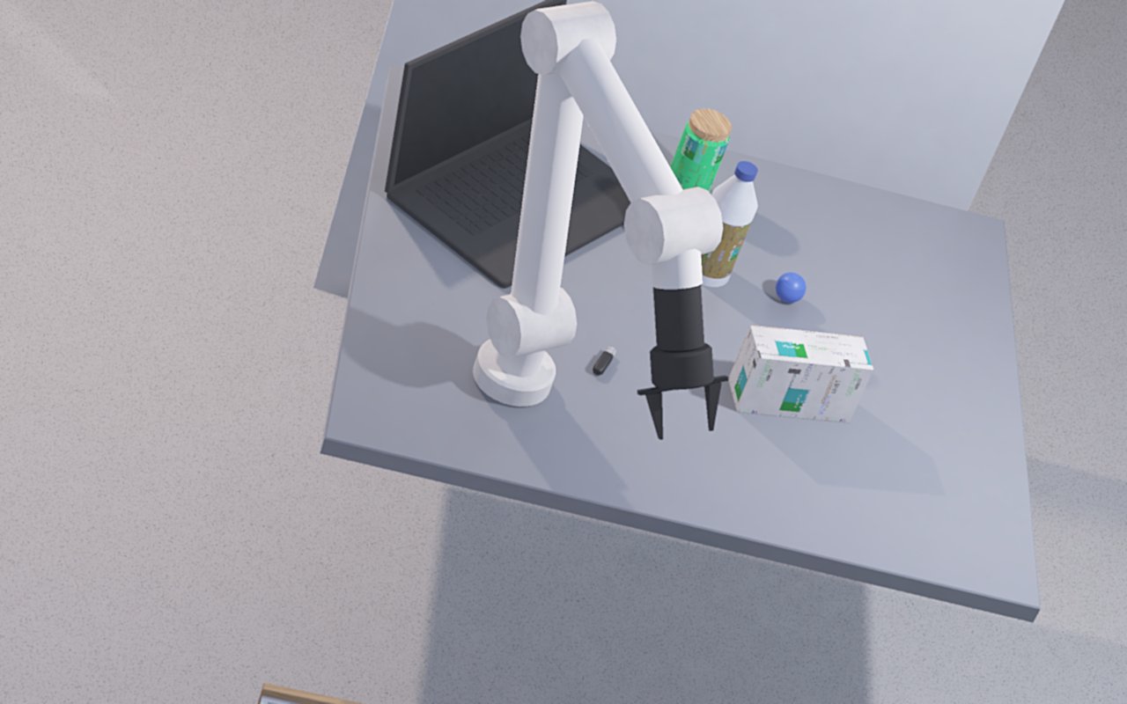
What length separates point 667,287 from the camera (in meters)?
3.503

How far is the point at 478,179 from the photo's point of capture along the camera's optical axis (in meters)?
4.156

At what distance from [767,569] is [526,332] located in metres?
1.065

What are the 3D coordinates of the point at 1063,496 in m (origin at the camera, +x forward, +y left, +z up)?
(5.016, -0.848, -0.246)

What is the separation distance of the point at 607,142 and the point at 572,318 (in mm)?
332

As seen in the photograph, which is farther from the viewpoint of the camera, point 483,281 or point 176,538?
point 176,538

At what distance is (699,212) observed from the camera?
11.452 ft

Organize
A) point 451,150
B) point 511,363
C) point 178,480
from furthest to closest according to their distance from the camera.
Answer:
point 178,480
point 451,150
point 511,363

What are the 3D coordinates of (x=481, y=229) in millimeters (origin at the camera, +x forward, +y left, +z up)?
(4075, 114, 169)

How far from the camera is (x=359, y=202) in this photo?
15.682ft

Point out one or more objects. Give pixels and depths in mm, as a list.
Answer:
- plug (604,361): 3934 mm
- bottle (734,223): 4064 mm

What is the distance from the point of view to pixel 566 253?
4094mm

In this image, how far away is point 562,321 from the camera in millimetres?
3789

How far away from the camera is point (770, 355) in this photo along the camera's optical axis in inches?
153.38

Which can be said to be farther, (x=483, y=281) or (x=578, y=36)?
(x=483, y=281)

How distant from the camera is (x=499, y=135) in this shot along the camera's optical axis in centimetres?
424.1

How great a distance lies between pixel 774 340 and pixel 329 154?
4.825 feet

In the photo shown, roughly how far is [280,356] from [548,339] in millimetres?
1061
